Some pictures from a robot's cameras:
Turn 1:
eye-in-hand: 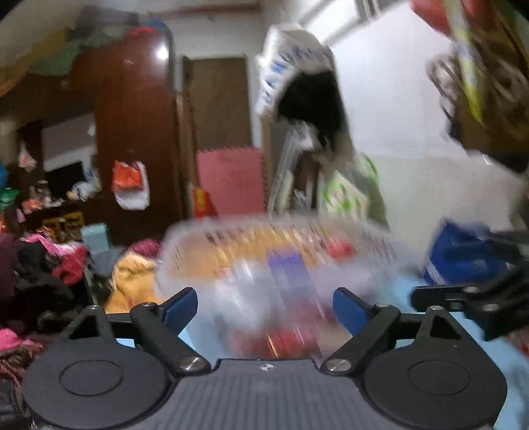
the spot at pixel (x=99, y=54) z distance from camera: 154.4 cm
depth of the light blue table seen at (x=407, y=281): 42.7 cm
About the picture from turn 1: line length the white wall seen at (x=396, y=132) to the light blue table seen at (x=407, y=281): 72.9 cm
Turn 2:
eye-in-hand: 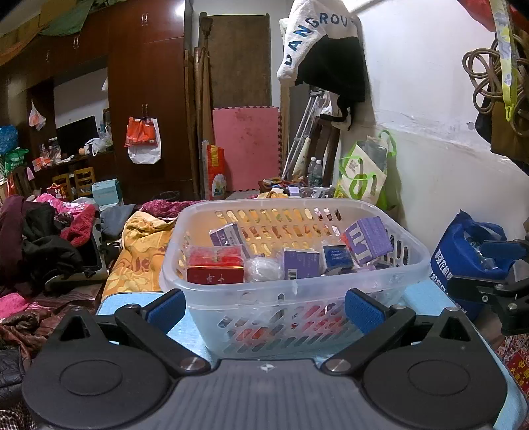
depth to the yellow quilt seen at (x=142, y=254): 92.9 cm
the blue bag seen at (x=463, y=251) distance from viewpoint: 53.2 cm
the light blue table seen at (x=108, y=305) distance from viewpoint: 31.8 cm
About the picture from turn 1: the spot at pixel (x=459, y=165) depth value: 59.6 cm
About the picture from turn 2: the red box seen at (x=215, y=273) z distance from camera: 24.0 cm
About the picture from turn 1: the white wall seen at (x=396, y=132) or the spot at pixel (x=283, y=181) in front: the white wall seen at (x=396, y=132)
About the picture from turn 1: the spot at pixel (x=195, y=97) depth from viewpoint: 243.3 cm
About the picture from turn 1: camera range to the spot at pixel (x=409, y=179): 85.0 cm
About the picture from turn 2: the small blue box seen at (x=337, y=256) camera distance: 26.3 cm
